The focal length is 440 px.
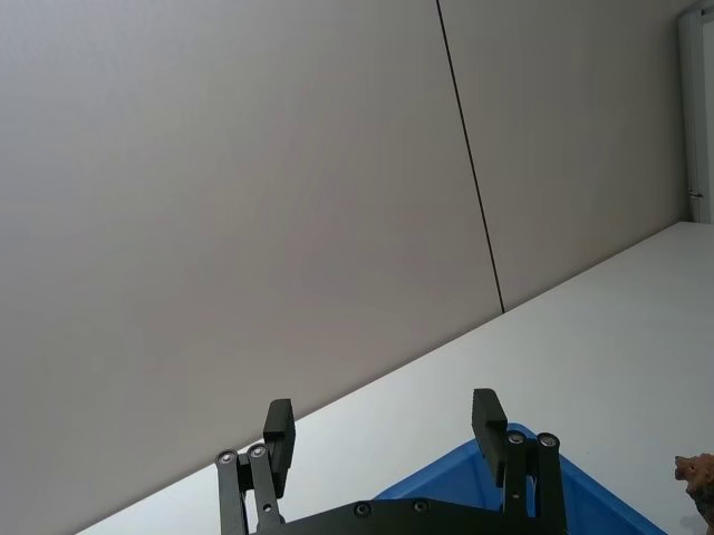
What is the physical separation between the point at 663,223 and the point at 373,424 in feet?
2.176

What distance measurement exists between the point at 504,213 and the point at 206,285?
434 millimetres

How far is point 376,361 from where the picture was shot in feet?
2.015

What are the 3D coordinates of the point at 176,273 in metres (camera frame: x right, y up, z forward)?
(-0.203, -0.014, 0.490)

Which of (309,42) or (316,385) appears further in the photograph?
(316,385)

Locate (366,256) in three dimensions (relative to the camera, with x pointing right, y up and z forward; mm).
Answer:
(10, 6, 579)

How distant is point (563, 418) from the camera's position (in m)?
0.457

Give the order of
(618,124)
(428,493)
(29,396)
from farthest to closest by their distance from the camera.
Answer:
(618,124)
(29,396)
(428,493)

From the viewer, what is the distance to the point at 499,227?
0.658 meters

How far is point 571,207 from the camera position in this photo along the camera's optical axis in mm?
708

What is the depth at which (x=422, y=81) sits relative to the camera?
0.571 m

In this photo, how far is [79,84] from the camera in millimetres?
428

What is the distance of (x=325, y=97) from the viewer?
52.5 centimetres

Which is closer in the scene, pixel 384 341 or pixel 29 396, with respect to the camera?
pixel 29 396

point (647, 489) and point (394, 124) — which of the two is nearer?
point (647, 489)

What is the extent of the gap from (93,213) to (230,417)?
0.284 m

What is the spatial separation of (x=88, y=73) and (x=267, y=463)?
0.443 metres

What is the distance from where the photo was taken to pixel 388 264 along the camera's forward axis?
595 millimetres

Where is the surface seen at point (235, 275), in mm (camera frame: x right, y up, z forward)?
(-144, -17, 517)

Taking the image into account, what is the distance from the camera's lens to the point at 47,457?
0.466m

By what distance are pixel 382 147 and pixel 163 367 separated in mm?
373

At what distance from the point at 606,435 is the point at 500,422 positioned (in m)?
0.335

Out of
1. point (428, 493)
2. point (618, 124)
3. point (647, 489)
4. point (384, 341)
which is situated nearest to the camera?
point (428, 493)
